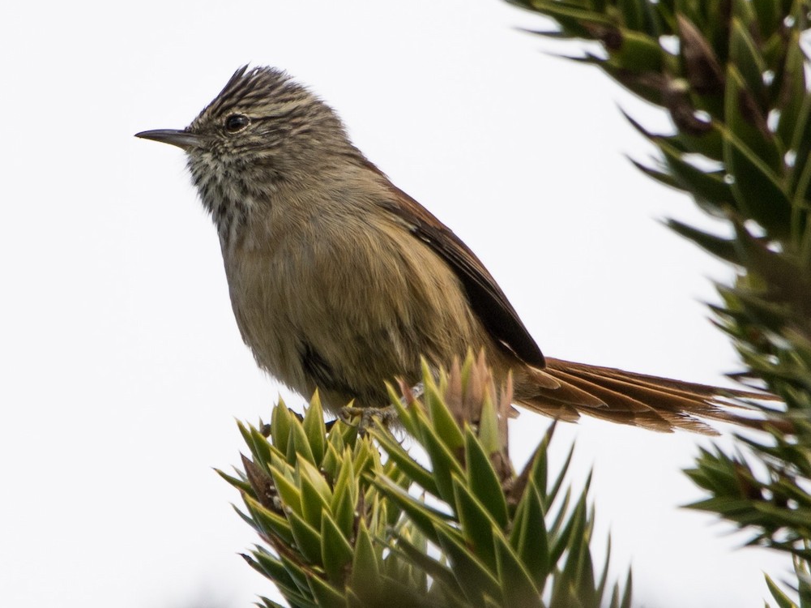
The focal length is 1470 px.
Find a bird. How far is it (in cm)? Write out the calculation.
Position in the image: (374, 271)
Opposite edges: (136, 134), (710, 431)
Apparent size = √((710 − 136)² + (431 − 134)²) = 646 px
True size ≈ 12.2 cm
Distance = focal length × true size ÷ apparent size = 1470 × 12.2 ÷ 646 = 27.8 cm
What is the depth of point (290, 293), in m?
0.264
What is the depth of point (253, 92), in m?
0.329
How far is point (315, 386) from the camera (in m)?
0.268
